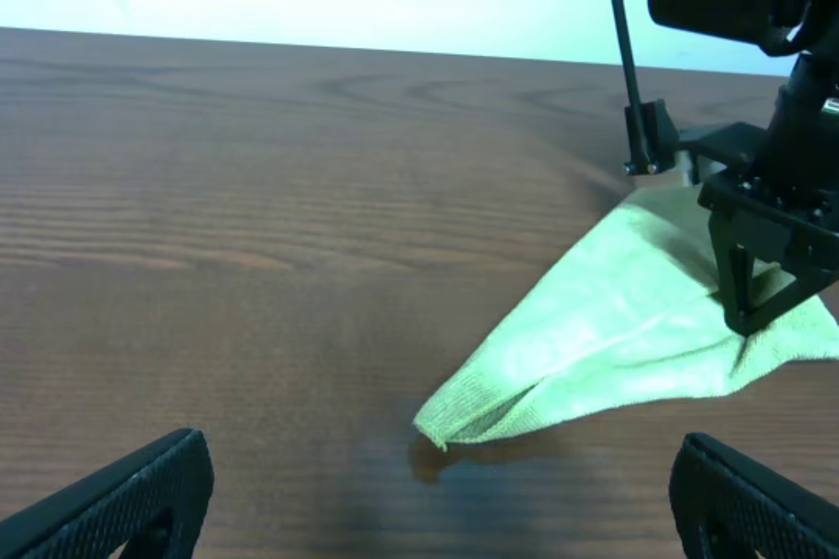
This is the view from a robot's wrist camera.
(1) My fingers vs the cloth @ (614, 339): how far apart, left to right?
Solution: Around 9.6cm right.
(2) How far does the hand need to go straight ahead to be even with the cloth?
Solution: 15.9cm forward.
